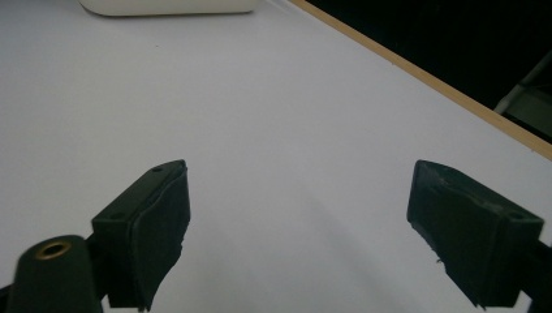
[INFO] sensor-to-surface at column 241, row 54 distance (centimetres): 33.8
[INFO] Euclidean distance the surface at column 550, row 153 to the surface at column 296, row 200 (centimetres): 37.0
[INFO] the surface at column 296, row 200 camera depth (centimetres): 20.0
